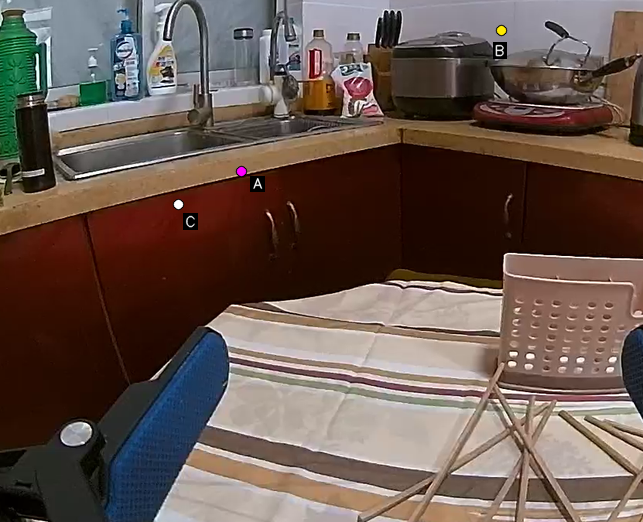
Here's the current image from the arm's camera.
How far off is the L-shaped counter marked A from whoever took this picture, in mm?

Around 903mm

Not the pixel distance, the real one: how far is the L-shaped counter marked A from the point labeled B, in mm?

Around 1092mm

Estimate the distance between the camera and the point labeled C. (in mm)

Around 841mm

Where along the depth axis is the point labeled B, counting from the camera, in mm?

Around 1401mm

